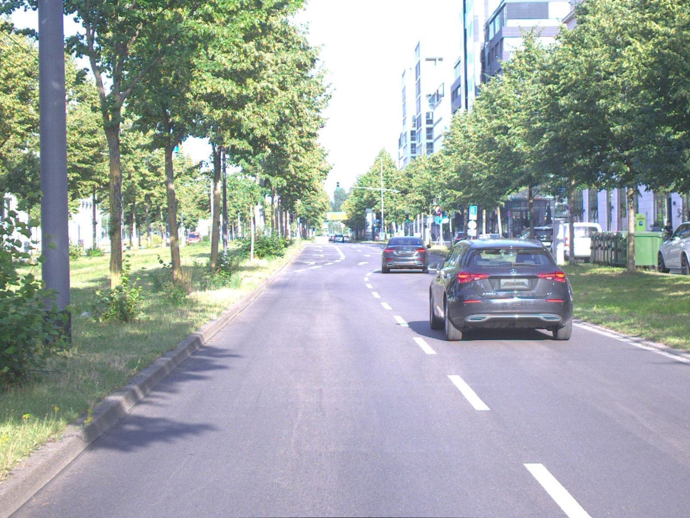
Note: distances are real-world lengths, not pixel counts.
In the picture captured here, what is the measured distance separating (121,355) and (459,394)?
4.28 m

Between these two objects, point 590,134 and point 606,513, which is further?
point 590,134

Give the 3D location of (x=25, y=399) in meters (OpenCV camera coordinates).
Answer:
(-2.61, 1.14, 12.08)

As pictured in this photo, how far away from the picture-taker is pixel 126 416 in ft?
38.9

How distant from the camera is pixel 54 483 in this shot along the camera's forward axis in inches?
345

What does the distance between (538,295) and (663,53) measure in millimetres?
12598

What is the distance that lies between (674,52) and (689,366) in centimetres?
1396

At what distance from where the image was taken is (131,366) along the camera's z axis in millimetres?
15559

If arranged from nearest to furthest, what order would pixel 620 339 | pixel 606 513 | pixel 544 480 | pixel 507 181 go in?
pixel 606 513 < pixel 544 480 < pixel 620 339 < pixel 507 181

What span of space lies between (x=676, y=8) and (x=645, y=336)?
11168 mm

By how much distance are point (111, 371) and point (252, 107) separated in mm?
19442

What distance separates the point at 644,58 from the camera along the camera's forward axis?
30.4m

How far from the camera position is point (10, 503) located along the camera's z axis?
7707 mm

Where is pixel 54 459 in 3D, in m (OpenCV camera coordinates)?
(-1.83, 1.25, 9.32)

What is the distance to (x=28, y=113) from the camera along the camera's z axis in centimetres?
6109

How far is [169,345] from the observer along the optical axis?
18.4 meters

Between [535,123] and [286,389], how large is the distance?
3772cm

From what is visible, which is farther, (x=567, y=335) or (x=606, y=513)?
(x=567, y=335)

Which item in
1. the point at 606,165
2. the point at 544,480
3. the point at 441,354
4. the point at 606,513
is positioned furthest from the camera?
the point at 606,165

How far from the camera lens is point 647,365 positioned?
1724 cm

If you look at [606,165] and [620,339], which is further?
[606,165]

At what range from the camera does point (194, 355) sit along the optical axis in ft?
57.1

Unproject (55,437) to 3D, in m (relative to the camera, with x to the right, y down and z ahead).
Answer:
(-1.94, 1.19, 9.91)
